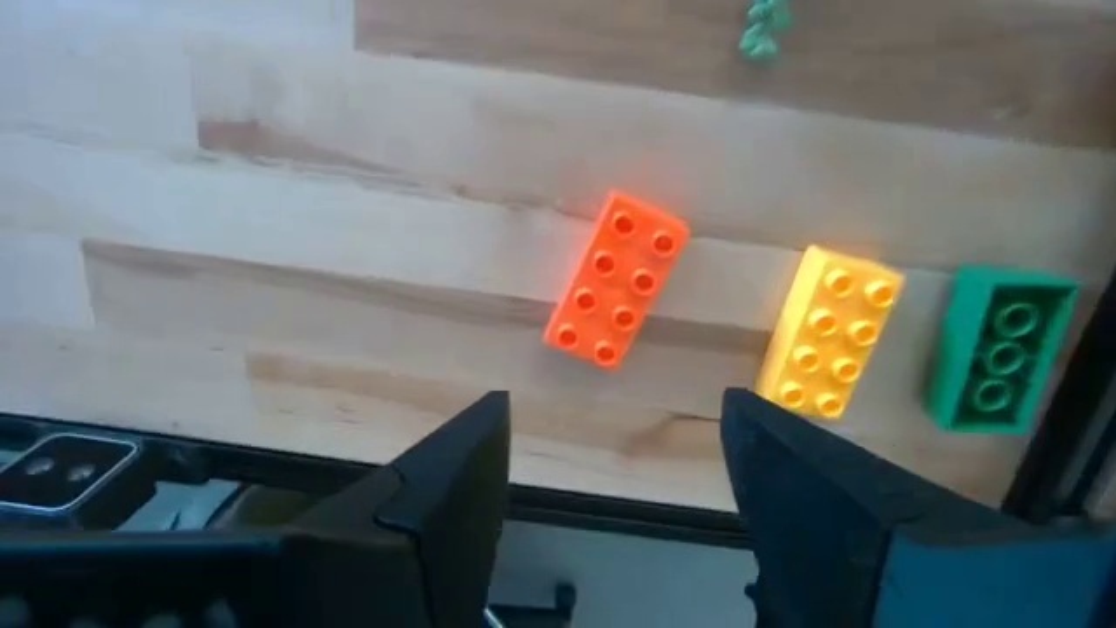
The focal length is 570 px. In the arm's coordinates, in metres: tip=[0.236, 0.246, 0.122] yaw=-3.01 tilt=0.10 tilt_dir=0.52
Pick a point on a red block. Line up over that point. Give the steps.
Red block: pixel (614, 281)
Going straight down, the gripper lands at: (624, 249)
Error right in the image ≈ -0.004 m
Error up in the image ≈ -0.012 m
Image right, in the arm's axes = (cos(yaw), sin(yaw)) = (cos(-3.01), sin(-3.01)) = (-0.991, -0.131)
Image up, in the arm's axes = (-sin(yaw), cos(yaw)) = (0.131, -0.991)
Move = error right · image right + error up · image up = -0.004 · (-0.991, -0.131) + (-0.012) · (0.131, -0.991) = (0.002, 0.012) m
Target = tip + move = (0.236, 0.246) + (0.002, 0.012) = (0.238, 0.258) m
Distance to move = √(0.002² + 0.012²) = 0.012 m
Already lined up (within 0.02 m)? 0.012 < 0.02, so yes
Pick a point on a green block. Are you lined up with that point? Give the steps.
Green block: pixel (998, 351)
Going straight down, the gripper lands at: (624, 249)
Error right in the image ≈ 0.146 m
Error up in the image ≈ -0.038 m
Image right, in the arm's axes = (cos(yaw), sin(yaw)) = (cos(-3.01), sin(-3.01)) = (-0.991, -0.131)
Image up, in the arm's axes = (-sin(yaw), cos(yaw)) = (0.131, -0.991)
Move = error right · image right + error up · image up = 0.146 · (-0.991, -0.131) + (-0.038) · (0.131, -0.991) = (-0.150, 0.019) m
Target = tip + move = (0.236, 0.246) + (-0.150, 0.019) = (0.086, 0.265) m
Distance to move = √((-0.150)² + 0.019²) = 0.151 m
Lined up (within 0.02 m)? 0.151 ≥ 0.02, so no
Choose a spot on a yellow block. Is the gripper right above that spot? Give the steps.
Yellow block: pixel (832, 332)
Going straight down, the gripper lands at: (624, 249)
Error right in the image ≈ 0.079 m
Error up in the image ≈ -0.029 m
Image right, in the arm's axes = (cos(yaw), sin(yaw)) = (cos(-3.01), sin(-3.01)) = (-0.991, -0.131)
Image up, in the arm's axes = (-sin(yaw), cos(yaw)) = (0.131, -0.991)
Move = error right · image right + error up · image up = 0.079 · (-0.991, -0.131) + (-0.029) · (0.131, -0.991) = (-0.082, 0.018) m
Target = tip + move = (0.236, 0.246) + (-0.082, 0.018) = (0.154, 0.264) m
Distance to move = √((-0.082)² + 0.018²) = 0.084 m
Lined up (within 0.02 m)? 0.084 ≥ 0.02, so no
